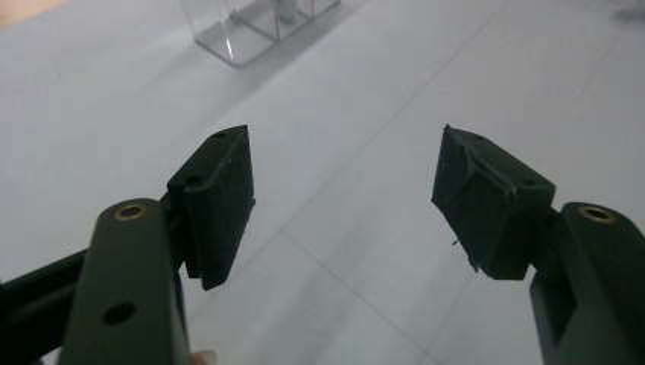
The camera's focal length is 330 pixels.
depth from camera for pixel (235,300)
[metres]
0.163 m.
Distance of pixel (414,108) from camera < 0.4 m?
Yes.
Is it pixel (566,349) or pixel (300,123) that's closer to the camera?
Pixel (566,349).
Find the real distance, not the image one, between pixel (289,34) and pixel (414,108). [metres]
0.125 m.
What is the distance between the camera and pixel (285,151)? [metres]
0.212 m.
